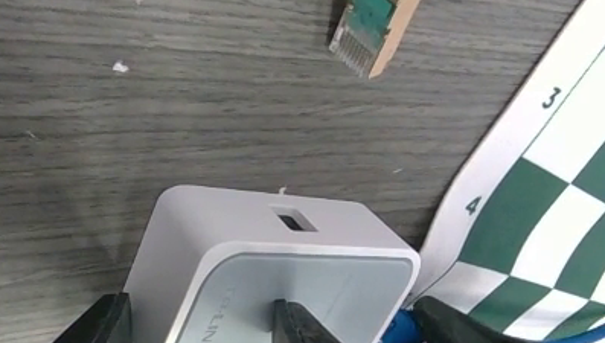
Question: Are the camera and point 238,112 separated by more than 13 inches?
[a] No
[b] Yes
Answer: [a]

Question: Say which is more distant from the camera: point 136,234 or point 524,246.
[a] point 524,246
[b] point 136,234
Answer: [a]

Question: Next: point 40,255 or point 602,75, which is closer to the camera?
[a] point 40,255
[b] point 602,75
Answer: [a]

